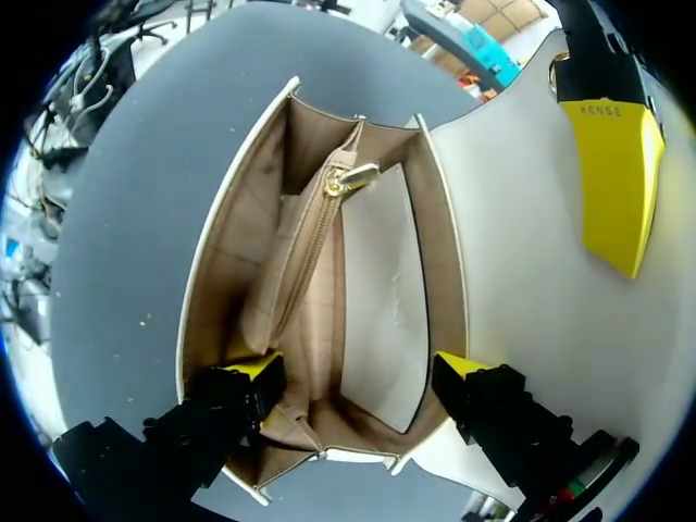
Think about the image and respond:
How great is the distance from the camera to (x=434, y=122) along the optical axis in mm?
315

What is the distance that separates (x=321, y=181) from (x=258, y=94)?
21.0cm

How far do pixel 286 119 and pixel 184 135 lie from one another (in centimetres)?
15.3

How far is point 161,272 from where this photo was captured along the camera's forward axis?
0.431 ft

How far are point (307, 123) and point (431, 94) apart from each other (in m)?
0.40

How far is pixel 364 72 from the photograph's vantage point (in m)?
0.26

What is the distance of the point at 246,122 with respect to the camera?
0.17 metres

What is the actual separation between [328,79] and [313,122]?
0.23 m

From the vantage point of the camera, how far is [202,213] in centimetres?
15.3

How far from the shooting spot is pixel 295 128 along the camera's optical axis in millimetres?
95

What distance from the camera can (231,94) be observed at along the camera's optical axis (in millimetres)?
166

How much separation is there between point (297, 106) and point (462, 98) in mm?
550

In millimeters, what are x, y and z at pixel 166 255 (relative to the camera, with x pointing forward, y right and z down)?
(135, -152, -13)

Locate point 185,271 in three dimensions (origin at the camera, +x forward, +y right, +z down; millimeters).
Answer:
(142, -136, 0)

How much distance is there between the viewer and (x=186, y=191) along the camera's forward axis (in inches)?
5.74

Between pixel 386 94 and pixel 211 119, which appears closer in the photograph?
pixel 211 119

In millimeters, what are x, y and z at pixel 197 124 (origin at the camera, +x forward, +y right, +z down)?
(150, -159, -144)

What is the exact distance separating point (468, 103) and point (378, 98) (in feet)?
1.09

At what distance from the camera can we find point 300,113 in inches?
3.41
